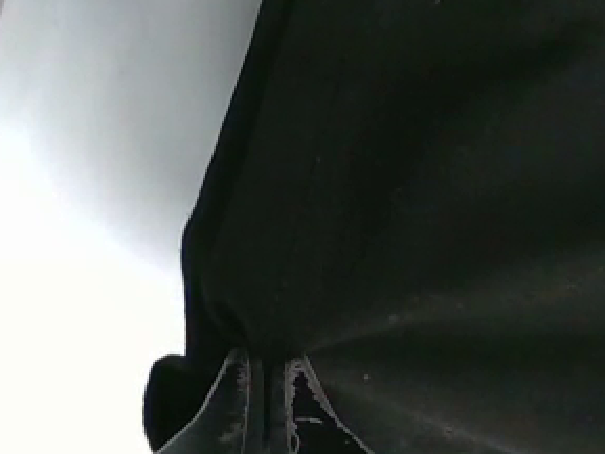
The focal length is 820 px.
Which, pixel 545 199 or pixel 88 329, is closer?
pixel 545 199

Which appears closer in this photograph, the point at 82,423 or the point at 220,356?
the point at 220,356

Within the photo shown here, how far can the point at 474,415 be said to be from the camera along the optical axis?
0.215 meters

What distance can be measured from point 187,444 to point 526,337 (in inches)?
5.21

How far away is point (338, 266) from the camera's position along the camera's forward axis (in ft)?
0.636

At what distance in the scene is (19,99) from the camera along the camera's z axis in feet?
0.633

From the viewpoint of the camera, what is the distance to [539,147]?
7.55 inches

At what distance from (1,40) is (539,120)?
0.124m

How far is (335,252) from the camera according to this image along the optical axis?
0.193 metres

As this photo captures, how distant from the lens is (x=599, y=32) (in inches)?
7.21

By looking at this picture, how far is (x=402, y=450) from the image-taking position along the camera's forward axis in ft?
0.748

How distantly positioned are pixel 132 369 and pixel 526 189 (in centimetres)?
11.7

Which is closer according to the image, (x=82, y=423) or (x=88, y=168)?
(x=88, y=168)

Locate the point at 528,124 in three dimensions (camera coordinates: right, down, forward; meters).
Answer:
(0.052, -0.023, 0.190)

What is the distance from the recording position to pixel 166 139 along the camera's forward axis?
197mm

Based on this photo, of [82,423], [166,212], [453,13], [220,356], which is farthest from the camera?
[82,423]

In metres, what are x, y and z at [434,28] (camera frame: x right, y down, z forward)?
(0.029, -0.043, 0.182)

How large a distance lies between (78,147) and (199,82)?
35 mm

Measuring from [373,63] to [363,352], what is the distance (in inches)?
2.74

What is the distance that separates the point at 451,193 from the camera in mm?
194

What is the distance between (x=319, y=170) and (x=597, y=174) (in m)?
0.066

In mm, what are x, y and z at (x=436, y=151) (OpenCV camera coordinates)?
(31, -17, 191)

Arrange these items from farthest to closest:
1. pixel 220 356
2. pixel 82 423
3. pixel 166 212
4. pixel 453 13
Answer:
pixel 82 423
pixel 166 212
pixel 453 13
pixel 220 356
